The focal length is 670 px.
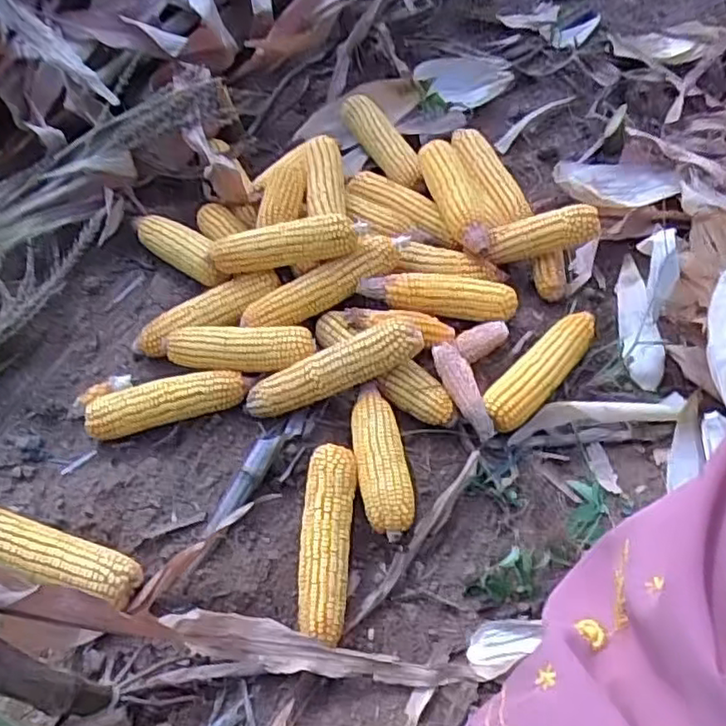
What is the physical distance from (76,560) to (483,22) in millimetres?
1210

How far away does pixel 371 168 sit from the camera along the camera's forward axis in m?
1.031

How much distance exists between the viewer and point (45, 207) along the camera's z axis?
37.96 inches

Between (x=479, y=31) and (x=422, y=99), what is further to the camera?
(x=479, y=31)

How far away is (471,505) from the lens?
0.750 metres

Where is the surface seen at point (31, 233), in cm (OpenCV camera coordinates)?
(-47.3, -18.5, 94.9)

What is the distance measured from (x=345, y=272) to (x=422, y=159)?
256 millimetres

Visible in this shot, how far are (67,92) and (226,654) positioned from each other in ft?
2.874

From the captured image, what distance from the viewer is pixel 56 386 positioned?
88.5 centimetres

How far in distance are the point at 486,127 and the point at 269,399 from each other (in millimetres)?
651

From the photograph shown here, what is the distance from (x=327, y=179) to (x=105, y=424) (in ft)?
1.448

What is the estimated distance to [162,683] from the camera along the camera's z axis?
640mm

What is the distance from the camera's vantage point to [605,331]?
0.905 meters

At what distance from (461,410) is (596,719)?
1.944ft

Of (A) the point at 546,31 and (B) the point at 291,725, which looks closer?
(B) the point at 291,725

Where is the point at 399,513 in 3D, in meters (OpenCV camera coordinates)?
(0.039, 0.161, 0.710)

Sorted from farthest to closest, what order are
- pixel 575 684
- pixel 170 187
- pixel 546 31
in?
pixel 546 31 → pixel 170 187 → pixel 575 684

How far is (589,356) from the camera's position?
2.699 ft

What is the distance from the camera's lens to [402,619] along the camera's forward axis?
695mm

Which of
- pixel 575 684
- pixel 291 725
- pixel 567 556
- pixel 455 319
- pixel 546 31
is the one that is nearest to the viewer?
pixel 575 684

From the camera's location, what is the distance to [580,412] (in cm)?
77.3

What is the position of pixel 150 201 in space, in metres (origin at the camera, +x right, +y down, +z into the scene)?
(-0.324, -0.247, 1.016)

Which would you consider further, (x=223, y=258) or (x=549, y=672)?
(x=223, y=258)
